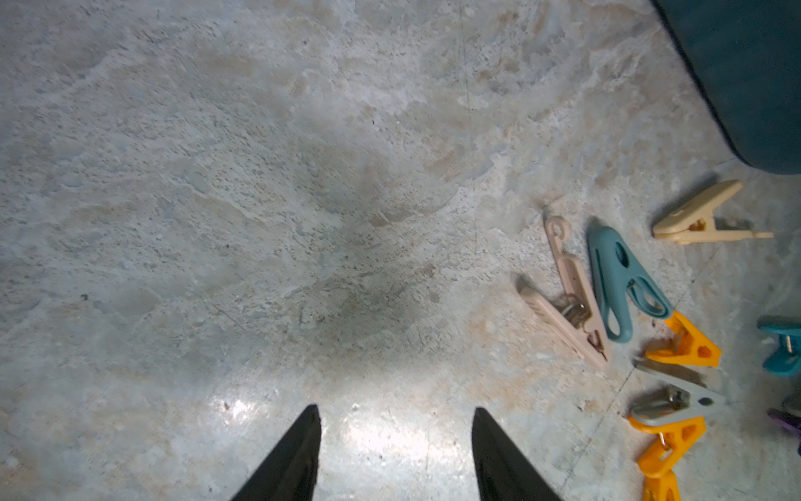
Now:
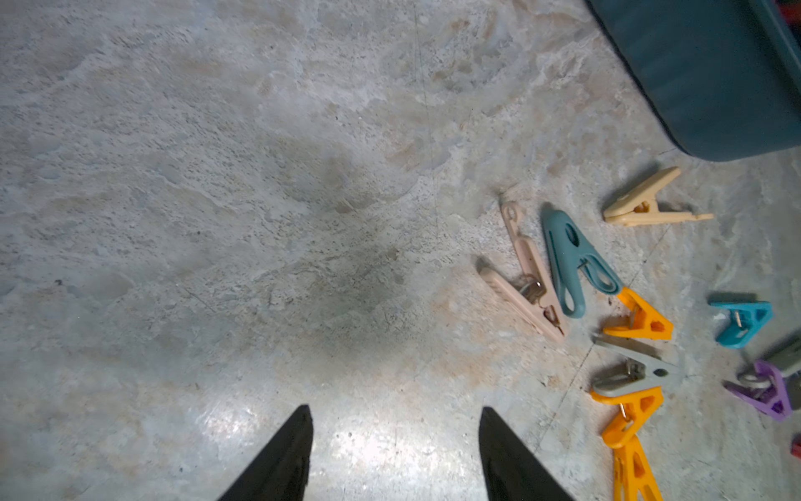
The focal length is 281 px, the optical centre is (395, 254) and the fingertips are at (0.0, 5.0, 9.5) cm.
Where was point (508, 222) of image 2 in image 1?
[552, 238]
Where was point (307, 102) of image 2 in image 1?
[342, 105]
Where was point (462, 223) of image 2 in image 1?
[502, 238]
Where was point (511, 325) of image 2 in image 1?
[550, 347]
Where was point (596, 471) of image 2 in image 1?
[629, 498]
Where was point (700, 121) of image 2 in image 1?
[770, 131]
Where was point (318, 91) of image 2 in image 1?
[354, 92]
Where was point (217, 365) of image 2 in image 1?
[246, 385]
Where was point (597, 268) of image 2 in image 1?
[645, 290]
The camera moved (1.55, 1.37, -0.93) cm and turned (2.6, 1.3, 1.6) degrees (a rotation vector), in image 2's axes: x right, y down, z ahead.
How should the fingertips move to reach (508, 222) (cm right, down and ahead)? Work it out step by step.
Same point in image 1: (552, 238)
Lens distortion: small
With the camera's turn undone = (552, 238) rotated by (-2.6, -1.3, -1.6) degrees = (543, 247)
Shift in x = 543 − 508 = 35 px
Pixels from centre = 543 − 395 = 148 px
Depth = (focal length × move right − pixels from centre × move ahead) / shift = (281 × 1.55 − 148 × (-0.93)) / 35 = (435.55 − (-137.64)) / 35 = 573.19 / 35 = 16.4 cm
Right of the camera ≈ 6.6 cm
Down from the camera ≈ -1.7 cm
From the fingertips = (right, down, depth) − fingertips = (6.6, -1.7, 16.4) − (0.0, 5.0, 9.5) = (6.6, -6.7, 6.9) cm
Would the fingertips close on that exact spot? no
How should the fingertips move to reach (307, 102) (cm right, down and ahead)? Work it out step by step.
Same point in image 1: (342, 105)
Lens distortion: small
With the camera's turn undone = (342, 105) rotated by (-2.6, -1.3, -1.6) degrees = (333, 122)
Shift in x = 333 − 307 = 26 px
Pixels from centre = 333 − 395 = -62 px
Depth = (focal length × move right − pixels from centre × move ahead) / shift = (281 × 1.55 − (-62) × (-0.93)) / 26 = (435.55 − 57.66) / 26 = 377.89 / 26 = 14.5 cm
Right of the camera ≈ -4.6 cm
Down from the camera ≈ -7.3 cm
From the fingertips = (right, down, depth) − fingertips = (-4.6, -7.3, 14.5) − (0.0, 5.0, 9.5) = (-4.6, -12.3, 5.0) cm
Would the fingertips close on that exact spot? no
